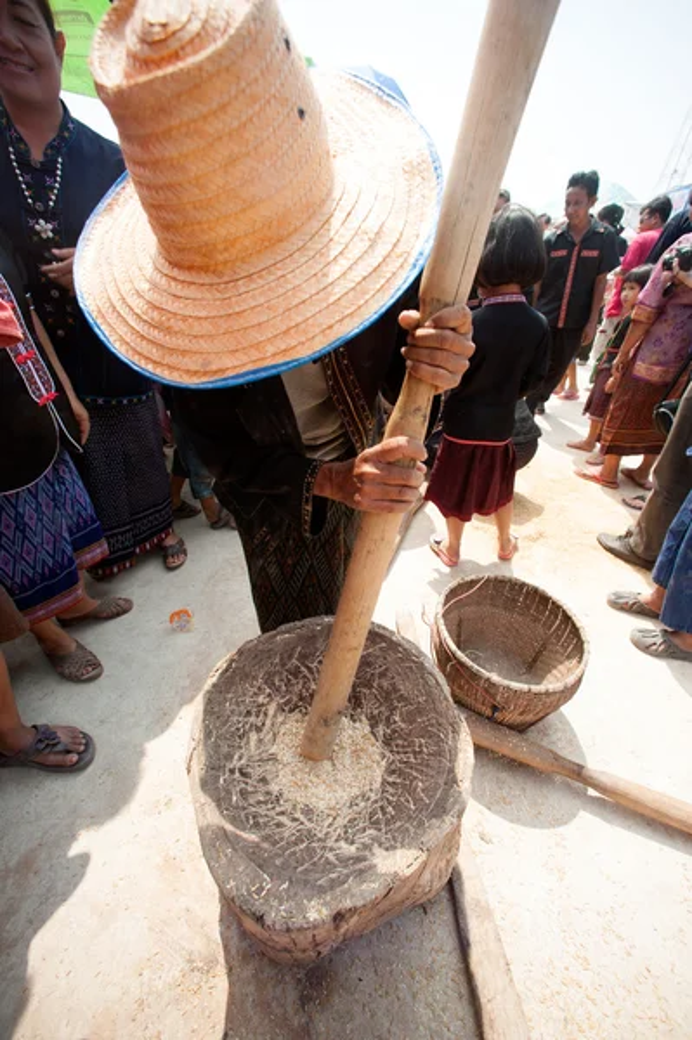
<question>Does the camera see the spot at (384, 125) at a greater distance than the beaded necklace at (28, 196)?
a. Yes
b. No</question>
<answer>b</answer>
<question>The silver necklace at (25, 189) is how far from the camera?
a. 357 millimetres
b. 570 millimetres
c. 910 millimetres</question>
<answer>c</answer>
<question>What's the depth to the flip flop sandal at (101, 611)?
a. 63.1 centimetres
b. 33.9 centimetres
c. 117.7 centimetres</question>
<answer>c</answer>
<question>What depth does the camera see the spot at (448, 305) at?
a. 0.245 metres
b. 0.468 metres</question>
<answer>b</answer>
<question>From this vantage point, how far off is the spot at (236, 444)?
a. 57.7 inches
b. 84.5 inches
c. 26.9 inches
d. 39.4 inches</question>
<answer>c</answer>
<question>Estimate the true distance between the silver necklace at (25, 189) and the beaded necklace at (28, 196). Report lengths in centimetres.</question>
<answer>1.0 centimetres.</answer>
